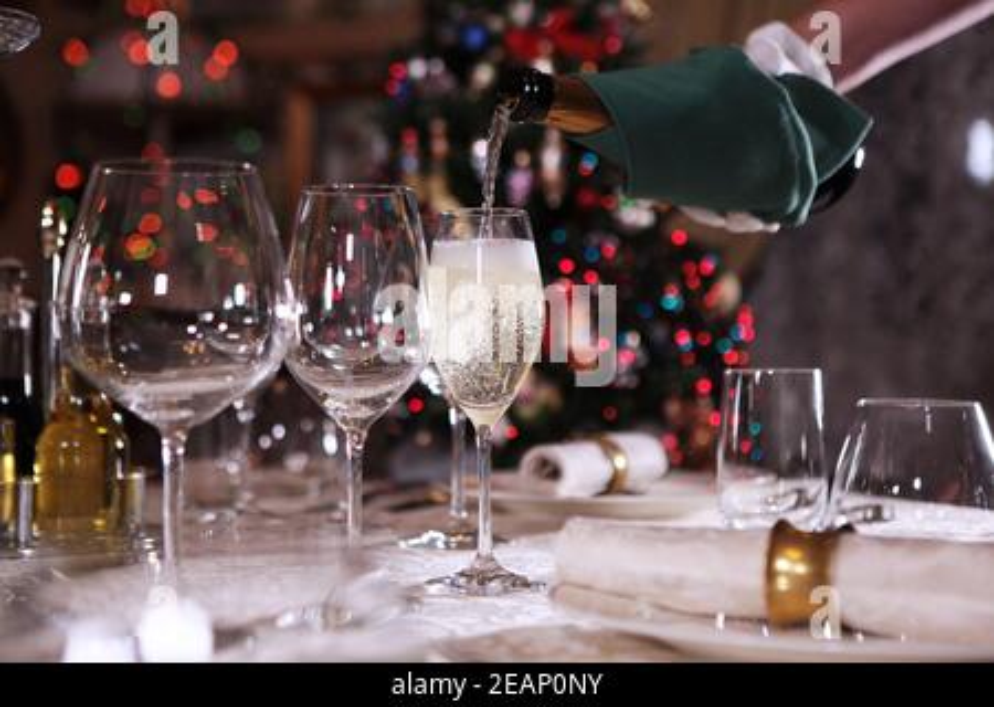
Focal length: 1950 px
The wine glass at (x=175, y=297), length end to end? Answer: Around 0.25 m
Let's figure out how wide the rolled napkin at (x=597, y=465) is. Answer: Around 0.05 m
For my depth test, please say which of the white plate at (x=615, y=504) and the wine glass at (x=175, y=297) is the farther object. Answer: The white plate
